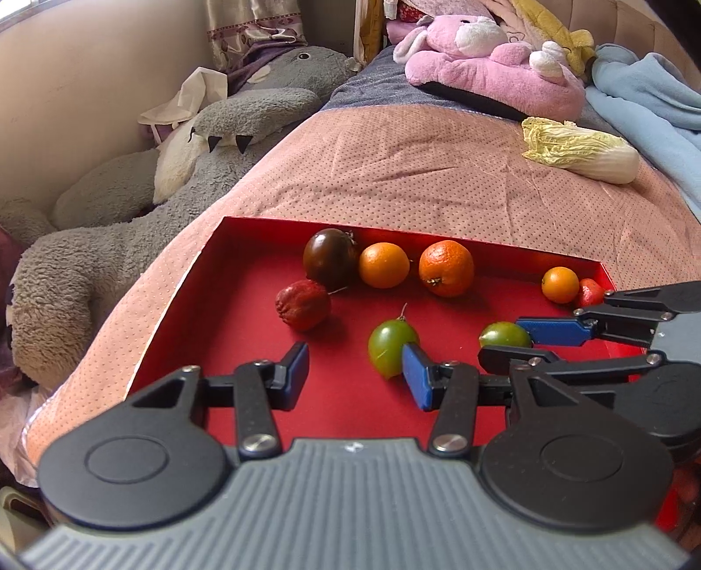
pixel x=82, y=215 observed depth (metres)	0.593
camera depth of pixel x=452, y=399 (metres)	0.078
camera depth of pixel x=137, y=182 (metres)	0.726
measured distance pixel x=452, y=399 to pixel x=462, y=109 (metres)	0.547
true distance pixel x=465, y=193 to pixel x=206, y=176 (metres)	0.596
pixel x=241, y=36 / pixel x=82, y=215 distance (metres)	1.009
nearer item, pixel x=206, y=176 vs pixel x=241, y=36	pixel x=206, y=176
